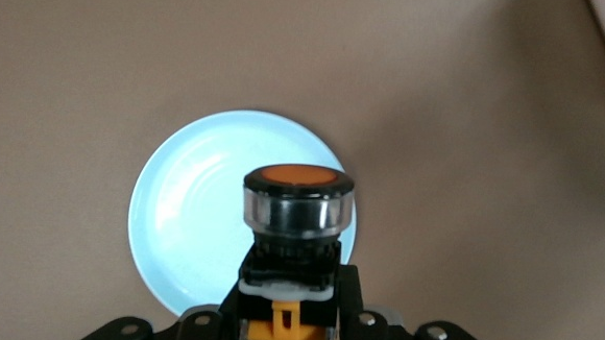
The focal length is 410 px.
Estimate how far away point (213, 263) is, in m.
0.340
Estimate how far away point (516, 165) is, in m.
0.375
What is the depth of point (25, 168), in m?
0.330
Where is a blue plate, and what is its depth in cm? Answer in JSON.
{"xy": [191, 239], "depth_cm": 33.7}
